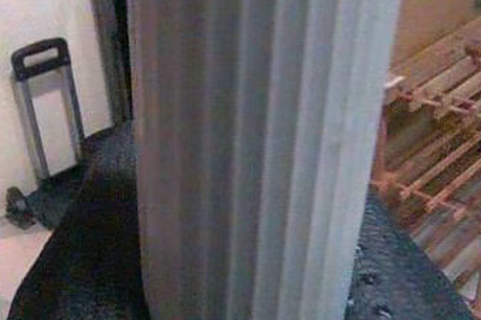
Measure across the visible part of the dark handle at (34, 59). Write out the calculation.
Physical span ~ 13.9 cm
Opposite edges: (13, 67), (67, 48)
Span in pixels = sqrt((67 - 13)**2 + (67 - 48)**2) = 57 px
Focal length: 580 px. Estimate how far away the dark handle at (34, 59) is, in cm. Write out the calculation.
Depth = focal length * physical span / span in pixels = 580 * 13.9 / 57 = 141.4 cm
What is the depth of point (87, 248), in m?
0.064
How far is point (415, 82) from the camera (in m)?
0.963
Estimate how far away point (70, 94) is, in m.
1.464
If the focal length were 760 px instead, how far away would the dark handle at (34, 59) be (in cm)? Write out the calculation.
Depth = focal length * physical span / span in pixels = 760 * 13.9 / 57 = 185.3 cm
